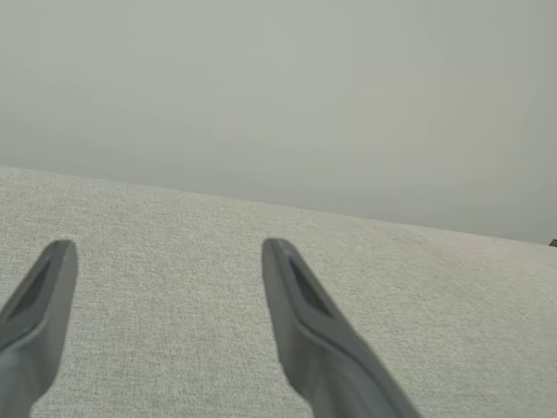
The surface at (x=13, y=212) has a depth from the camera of 324 mm.
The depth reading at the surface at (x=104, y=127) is 630 mm.
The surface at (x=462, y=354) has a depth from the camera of 360 mm.
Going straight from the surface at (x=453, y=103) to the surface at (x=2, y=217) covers 623 mm.
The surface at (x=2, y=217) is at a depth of 311 mm.
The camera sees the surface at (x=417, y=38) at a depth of 670 mm.
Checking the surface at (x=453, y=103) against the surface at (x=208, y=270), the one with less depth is the surface at (x=208, y=270).
